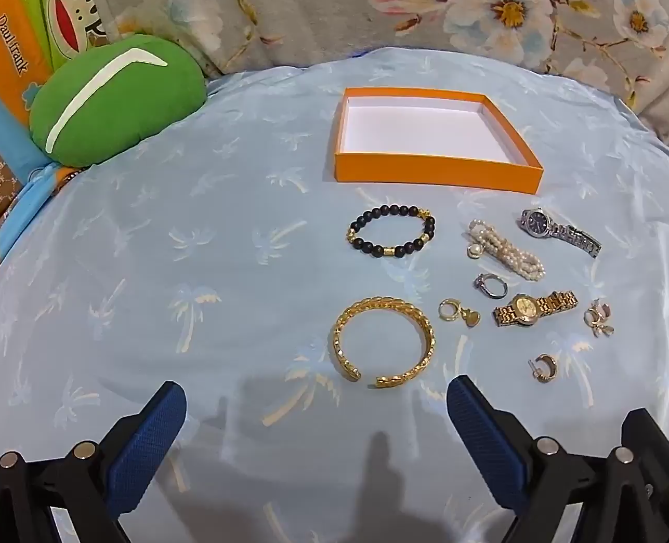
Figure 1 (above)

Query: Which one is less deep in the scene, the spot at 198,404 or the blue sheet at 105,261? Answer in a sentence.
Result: It's the spot at 198,404.
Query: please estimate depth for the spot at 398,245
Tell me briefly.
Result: Close to 9.4 in.
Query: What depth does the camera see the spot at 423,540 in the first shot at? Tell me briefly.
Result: Depth: 4.3 in.
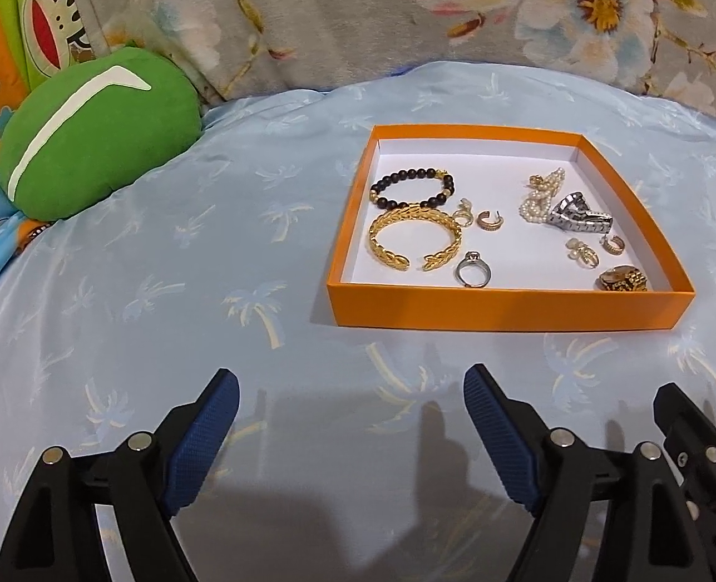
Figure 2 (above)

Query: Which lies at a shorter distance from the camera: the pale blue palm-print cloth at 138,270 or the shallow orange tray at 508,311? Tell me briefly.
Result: The shallow orange tray, I think.
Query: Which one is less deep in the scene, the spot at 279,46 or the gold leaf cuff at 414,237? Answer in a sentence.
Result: It's the gold leaf cuff at 414,237.
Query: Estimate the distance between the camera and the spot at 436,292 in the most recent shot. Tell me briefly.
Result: Close to 5.9 in.
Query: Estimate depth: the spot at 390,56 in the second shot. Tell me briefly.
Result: About 15.5 in from the camera.
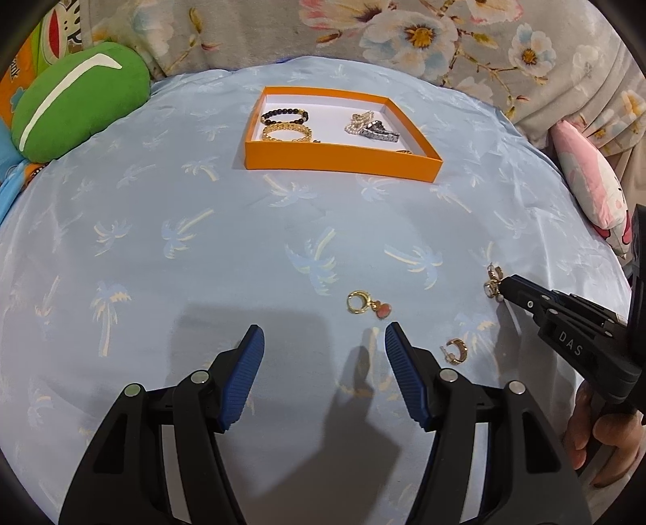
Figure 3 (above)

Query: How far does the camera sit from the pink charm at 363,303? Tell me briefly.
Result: Around 6.2 in.
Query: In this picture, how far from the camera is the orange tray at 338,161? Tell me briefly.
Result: Roughly 9.0 in.
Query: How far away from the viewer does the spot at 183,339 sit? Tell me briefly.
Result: 4.9 in, roughly.
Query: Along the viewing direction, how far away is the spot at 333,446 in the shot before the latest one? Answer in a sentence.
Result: The spot at 333,446 in the shot before the latest one sits about 5.3 in away.
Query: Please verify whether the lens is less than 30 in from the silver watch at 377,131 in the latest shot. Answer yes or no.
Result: Yes.
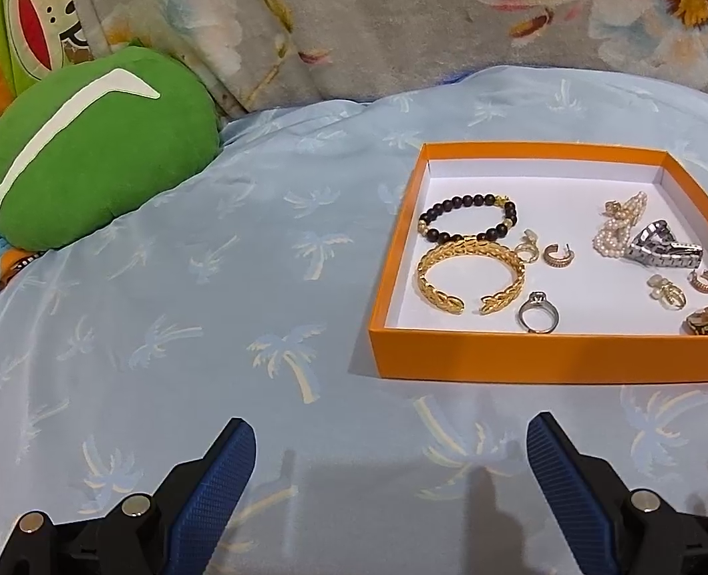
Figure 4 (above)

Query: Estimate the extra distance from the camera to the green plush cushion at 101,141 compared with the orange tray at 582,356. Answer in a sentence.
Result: That's about 10.4 in.
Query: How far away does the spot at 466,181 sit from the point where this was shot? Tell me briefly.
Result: Estimated at 12.3 in.
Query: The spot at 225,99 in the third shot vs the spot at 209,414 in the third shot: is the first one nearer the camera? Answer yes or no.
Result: No.
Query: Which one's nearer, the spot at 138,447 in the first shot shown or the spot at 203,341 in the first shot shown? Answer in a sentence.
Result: The spot at 138,447 in the first shot shown is closest.
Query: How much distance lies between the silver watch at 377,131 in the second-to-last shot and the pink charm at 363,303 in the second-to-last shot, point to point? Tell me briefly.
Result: 9.8 in
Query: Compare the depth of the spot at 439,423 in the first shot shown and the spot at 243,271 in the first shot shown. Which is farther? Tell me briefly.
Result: The spot at 243,271 in the first shot shown.
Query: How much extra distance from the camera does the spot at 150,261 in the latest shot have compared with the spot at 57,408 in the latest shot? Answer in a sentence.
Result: The spot at 150,261 in the latest shot sits 4.5 in further back.
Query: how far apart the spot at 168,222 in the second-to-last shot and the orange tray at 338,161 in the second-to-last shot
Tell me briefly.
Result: 6.6 in
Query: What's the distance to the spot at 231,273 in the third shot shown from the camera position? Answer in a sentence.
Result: It's roughly 6.2 in from the lens.
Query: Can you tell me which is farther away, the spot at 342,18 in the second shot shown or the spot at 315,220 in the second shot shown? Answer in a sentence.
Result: The spot at 342,18 in the second shot shown sits farther back.
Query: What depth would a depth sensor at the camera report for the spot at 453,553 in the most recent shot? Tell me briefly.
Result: Looks like 4.5 in.
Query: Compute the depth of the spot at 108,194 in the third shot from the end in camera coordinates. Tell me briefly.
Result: Depth: 14.4 in.
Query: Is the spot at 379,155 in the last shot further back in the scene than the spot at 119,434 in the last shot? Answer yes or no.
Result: Yes.
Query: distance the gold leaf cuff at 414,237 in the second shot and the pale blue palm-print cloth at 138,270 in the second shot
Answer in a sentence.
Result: I'd say 8.5 in.
